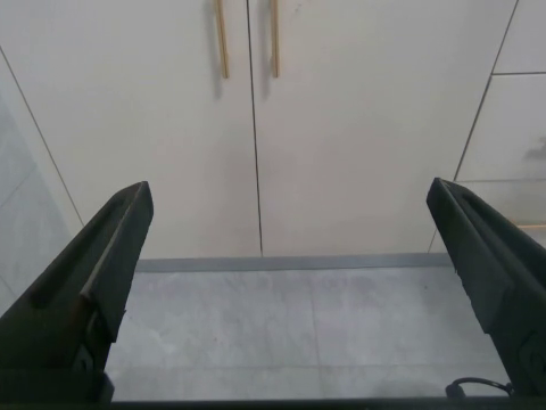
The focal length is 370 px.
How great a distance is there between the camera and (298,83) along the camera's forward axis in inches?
25.05

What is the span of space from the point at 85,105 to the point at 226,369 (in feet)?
2.145

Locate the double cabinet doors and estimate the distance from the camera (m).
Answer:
(242, 125), 0.693 m

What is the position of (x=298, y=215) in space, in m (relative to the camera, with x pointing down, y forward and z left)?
(0.024, 0.857, -0.058)

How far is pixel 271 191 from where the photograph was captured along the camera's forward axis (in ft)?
2.646

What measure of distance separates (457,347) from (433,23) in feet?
2.375

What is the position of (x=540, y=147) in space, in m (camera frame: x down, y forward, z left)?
(-0.113, 0.727, -0.525)

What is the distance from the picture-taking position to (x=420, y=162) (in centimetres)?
75.2

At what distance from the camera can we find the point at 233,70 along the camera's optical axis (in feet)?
2.036

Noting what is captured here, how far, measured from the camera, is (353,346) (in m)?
0.900

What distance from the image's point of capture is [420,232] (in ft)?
2.951

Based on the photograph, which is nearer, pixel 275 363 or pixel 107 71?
pixel 107 71

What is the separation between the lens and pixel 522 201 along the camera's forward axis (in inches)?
32.39

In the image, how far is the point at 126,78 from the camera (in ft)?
2.064

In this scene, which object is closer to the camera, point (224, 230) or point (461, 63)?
point (461, 63)

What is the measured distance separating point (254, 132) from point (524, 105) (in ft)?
1.617

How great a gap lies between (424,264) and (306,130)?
60.5 centimetres
